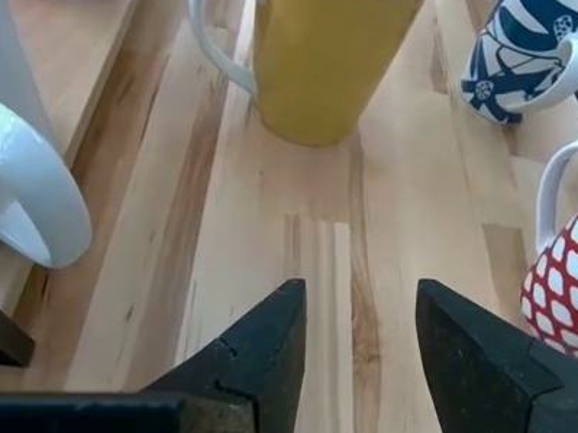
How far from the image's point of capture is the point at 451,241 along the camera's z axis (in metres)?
0.296

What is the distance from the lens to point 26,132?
0.133 metres

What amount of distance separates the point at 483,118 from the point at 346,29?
190mm

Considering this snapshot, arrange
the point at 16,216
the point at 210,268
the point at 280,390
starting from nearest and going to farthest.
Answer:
the point at 280,390 → the point at 16,216 → the point at 210,268

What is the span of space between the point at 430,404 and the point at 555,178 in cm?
14.4

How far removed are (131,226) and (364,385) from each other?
14.8 cm

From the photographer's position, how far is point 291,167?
304mm

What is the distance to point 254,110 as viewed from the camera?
32.5 centimetres

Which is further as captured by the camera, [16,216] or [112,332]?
[112,332]

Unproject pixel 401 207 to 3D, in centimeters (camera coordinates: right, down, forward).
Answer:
(7.4, -0.6, 30.3)

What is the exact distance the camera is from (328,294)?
257 millimetres

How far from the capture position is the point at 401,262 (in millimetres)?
279

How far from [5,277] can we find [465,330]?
0.178 metres

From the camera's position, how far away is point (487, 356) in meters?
0.068

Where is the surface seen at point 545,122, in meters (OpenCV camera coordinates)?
(0.221, -0.081, 0.387)

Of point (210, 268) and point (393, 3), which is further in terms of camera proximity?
point (210, 268)

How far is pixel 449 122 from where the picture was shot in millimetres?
361

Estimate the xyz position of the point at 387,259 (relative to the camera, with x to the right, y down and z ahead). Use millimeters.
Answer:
(59, 26, 278)

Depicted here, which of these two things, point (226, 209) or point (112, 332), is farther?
point (226, 209)

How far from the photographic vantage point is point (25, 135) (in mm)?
133

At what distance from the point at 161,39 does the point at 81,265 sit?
7.33 inches

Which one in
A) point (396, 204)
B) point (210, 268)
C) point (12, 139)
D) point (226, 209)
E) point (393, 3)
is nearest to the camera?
point (12, 139)

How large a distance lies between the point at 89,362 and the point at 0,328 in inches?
1.87
